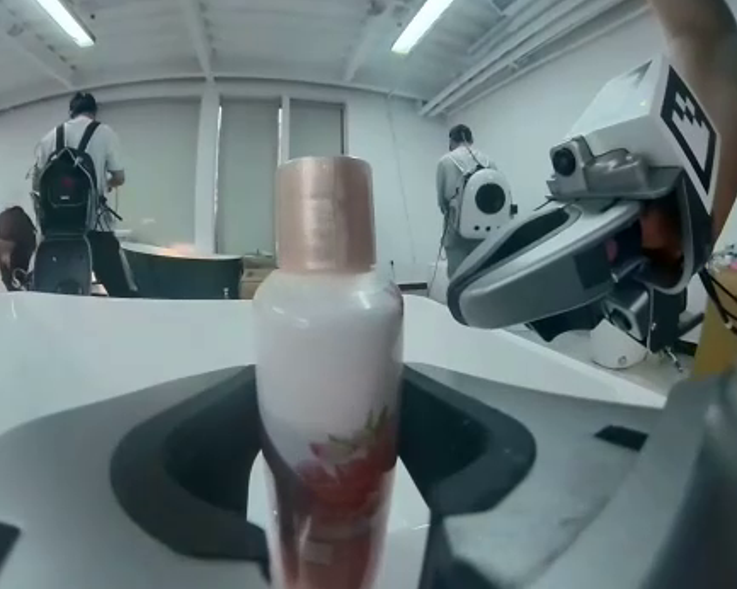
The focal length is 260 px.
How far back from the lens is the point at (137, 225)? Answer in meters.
around 2.487 meters
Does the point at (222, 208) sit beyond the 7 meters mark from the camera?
no
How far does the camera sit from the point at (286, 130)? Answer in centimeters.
around 303.2 centimeters
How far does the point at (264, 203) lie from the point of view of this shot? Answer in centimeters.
around 328.6 centimeters
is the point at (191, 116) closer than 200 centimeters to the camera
no
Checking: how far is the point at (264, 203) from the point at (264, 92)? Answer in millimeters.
around 1661 millimeters
